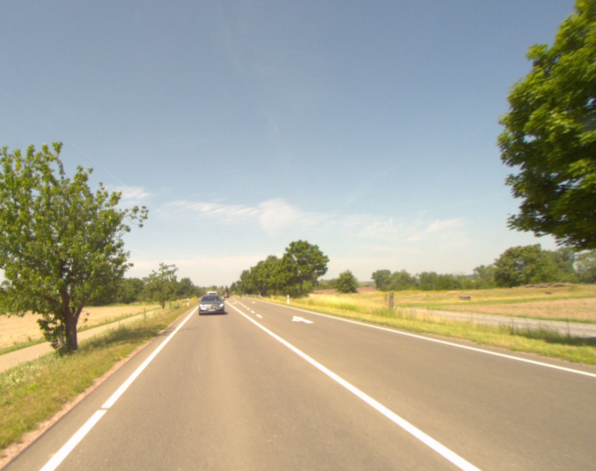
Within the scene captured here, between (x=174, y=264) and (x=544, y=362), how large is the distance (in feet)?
135

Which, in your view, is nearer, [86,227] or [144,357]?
[144,357]

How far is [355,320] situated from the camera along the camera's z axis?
68.1 ft

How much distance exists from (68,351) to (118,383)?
8570 mm

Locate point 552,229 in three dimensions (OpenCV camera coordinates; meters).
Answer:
(5.81, 0.00, 11.26)

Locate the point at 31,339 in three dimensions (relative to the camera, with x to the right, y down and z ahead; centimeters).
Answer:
(-1859, 700, 2375)

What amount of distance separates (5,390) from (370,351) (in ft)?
28.7

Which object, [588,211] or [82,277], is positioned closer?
[588,211]

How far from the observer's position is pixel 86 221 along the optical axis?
1367cm

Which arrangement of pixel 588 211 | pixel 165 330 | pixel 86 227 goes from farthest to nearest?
pixel 165 330
pixel 86 227
pixel 588 211

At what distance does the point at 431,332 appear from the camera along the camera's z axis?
1444cm

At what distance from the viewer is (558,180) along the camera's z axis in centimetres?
1089

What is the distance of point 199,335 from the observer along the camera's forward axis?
47.4 ft

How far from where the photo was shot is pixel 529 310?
3141cm

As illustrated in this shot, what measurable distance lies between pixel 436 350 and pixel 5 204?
45.4 feet

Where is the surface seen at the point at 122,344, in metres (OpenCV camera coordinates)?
(-5.94, 3.61, 12.16)

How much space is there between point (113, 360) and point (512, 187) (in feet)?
34.5

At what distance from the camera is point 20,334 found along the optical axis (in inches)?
1148

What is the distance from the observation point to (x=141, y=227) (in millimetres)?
14595

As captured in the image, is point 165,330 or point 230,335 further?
point 165,330

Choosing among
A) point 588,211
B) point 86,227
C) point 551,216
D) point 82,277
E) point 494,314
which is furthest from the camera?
point 494,314

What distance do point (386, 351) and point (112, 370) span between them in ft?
22.6

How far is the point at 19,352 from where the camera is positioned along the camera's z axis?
18202mm
